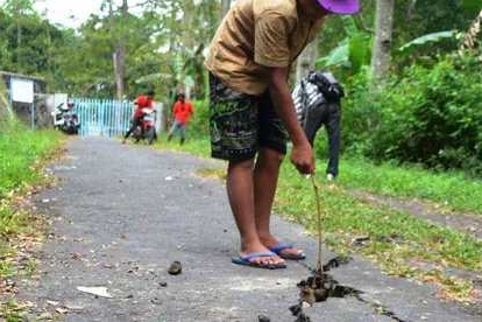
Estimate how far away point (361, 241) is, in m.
4.11
